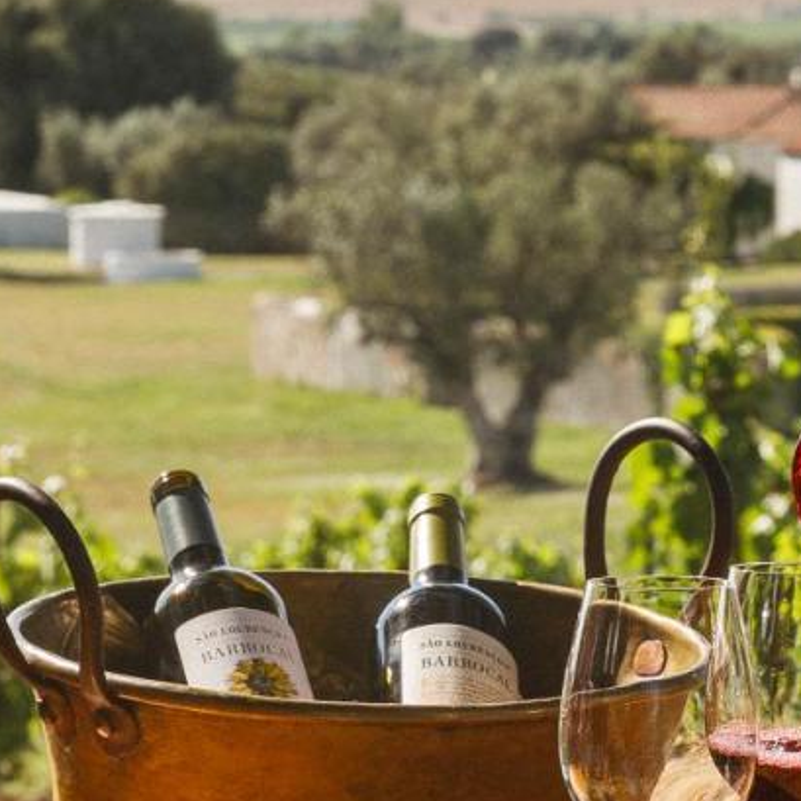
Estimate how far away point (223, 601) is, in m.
2.811
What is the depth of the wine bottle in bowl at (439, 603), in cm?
286.2
